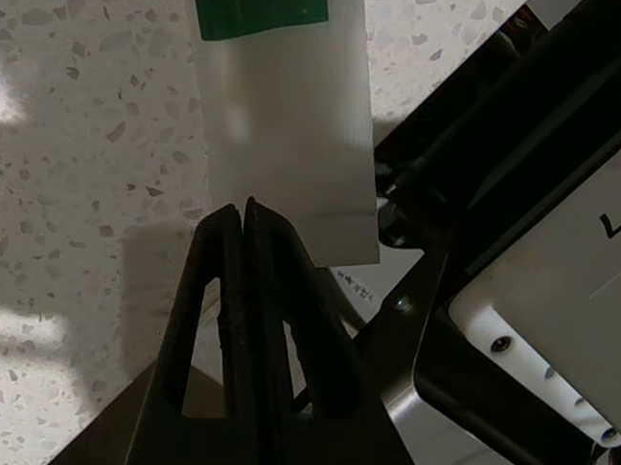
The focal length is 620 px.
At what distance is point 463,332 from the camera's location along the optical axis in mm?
297

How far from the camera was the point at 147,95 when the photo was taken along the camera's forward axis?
0.470 ft

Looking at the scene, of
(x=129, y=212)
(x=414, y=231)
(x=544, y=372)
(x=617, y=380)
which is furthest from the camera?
(x=414, y=231)

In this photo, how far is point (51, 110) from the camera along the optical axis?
0.14 meters

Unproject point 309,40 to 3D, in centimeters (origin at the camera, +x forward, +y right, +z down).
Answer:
(13.2, -0.1, -3.9)

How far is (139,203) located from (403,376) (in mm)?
183

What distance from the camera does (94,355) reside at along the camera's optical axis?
17.2 cm

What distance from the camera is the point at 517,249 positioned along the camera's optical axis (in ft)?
0.97

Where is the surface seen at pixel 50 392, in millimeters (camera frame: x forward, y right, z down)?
(175, -78, 48)

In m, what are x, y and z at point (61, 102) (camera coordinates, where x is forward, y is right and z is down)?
(0.139, -0.058, -0.031)

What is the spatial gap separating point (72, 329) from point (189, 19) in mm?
90

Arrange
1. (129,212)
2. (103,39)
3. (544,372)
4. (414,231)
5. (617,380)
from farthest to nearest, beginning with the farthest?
(414,231), (544,372), (617,380), (129,212), (103,39)

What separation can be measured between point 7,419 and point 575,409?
27.4 centimetres

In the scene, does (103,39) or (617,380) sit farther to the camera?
(617,380)

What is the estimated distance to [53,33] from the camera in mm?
132

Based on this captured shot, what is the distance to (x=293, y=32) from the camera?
0.428 ft

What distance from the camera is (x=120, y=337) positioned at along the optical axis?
171 mm

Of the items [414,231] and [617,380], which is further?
[414,231]

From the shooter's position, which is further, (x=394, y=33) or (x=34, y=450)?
(x=34, y=450)

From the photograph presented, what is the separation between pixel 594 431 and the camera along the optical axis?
1.132 ft

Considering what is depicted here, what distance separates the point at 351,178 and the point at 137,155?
0.05 metres

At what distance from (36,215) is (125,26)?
0.172 feet

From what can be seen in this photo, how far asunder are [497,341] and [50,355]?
212 mm
